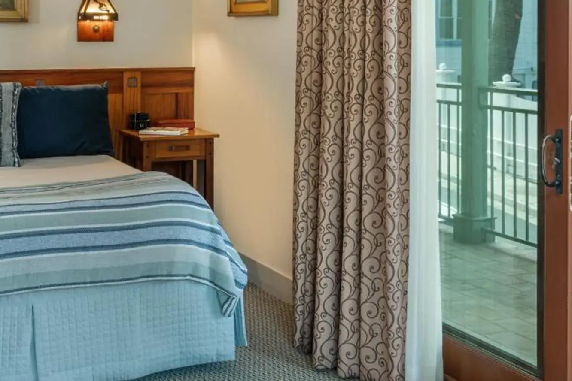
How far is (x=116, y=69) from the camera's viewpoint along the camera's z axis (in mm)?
5438

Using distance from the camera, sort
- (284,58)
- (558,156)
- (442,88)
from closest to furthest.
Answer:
(558,156) < (442,88) < (284,58)

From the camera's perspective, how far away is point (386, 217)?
3.50 metres

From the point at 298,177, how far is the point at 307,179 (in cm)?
6

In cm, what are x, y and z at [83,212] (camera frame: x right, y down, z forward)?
(-79, 9, 352)

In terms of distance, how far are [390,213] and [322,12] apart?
935 mm

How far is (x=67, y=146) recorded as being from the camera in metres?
4.78

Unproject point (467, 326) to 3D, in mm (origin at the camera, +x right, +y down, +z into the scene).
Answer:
(706, 530, 3628)

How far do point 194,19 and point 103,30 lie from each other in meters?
0.61

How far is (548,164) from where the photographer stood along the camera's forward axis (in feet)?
10.1

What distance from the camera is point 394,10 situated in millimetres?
3361

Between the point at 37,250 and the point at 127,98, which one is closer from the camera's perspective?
the point at 37,250

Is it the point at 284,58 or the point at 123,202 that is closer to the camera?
the point at 123,202

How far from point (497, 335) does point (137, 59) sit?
9.83 ft

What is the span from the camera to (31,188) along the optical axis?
384 cm

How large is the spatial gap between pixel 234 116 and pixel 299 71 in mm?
1305

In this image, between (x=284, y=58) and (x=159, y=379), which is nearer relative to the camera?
(x=159, y=379)

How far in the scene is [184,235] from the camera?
11.9 feet

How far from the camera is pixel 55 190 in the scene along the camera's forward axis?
3813 millimetres

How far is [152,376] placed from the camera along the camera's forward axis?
369cm

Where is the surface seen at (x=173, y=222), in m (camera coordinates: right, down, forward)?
(-0.45, 0.13, 3.61)

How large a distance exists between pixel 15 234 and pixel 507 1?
1.98 metres

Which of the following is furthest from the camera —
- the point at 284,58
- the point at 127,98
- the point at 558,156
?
the point at 127,98
